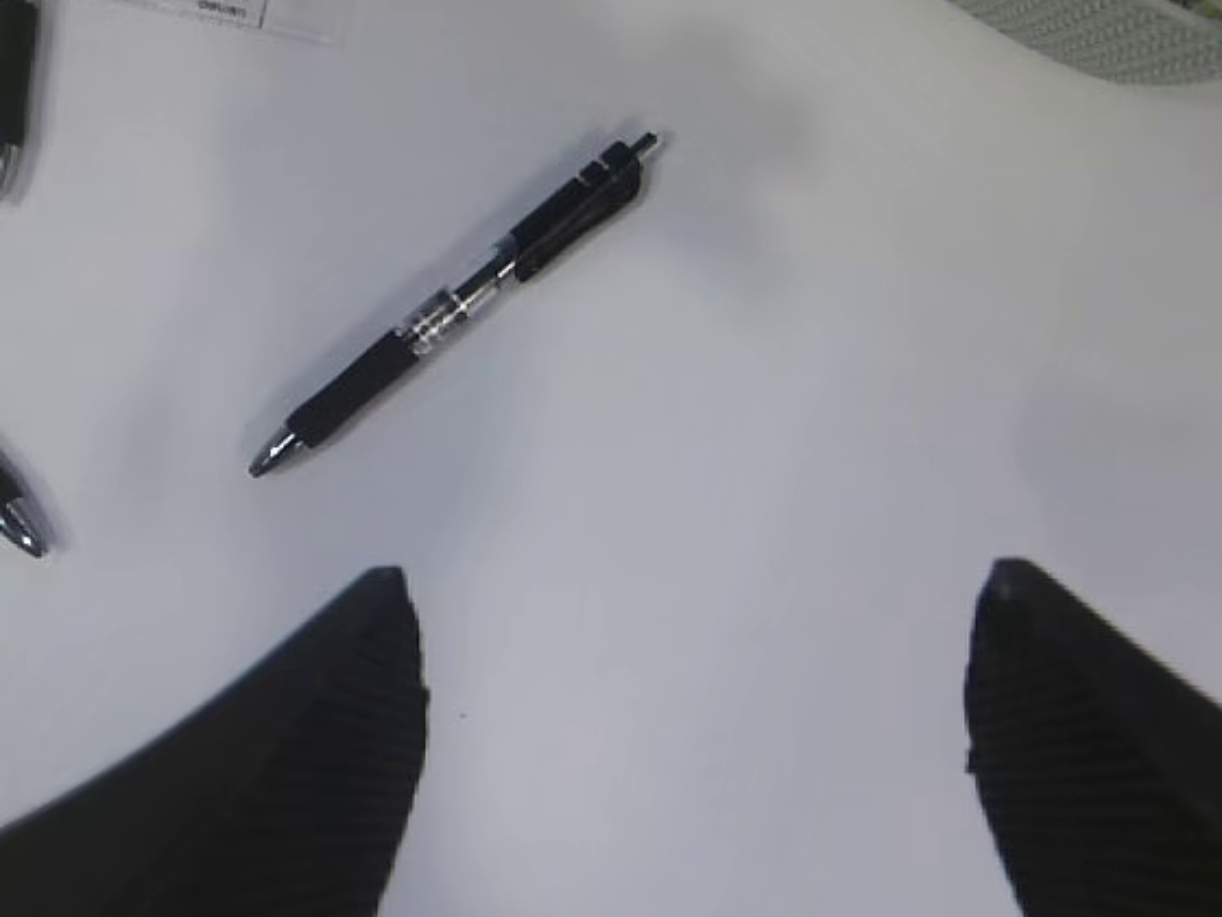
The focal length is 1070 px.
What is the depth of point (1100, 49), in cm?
31.1
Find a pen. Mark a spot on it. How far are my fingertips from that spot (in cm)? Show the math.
Where the fingertips would meet: pixel (692, 594), depth ≈ 12.1 cm
Pen: pixel (607, 186), depth ≈ 31.0 cm
Forward = object depth - fingertip depth = 31.0 - 12.1 = 18.9 cm
Right of the fingertips ≈ -2.6 cm
Down from the fingertips ≈ -7.8 cm
Distance = sqrt(forward^2 + right^2 + down^2) = sqrt(18.9^2 + (-2.6)^2 + (-7.8)^2) = 20.6 cm
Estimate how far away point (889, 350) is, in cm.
33.5
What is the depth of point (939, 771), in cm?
33.4
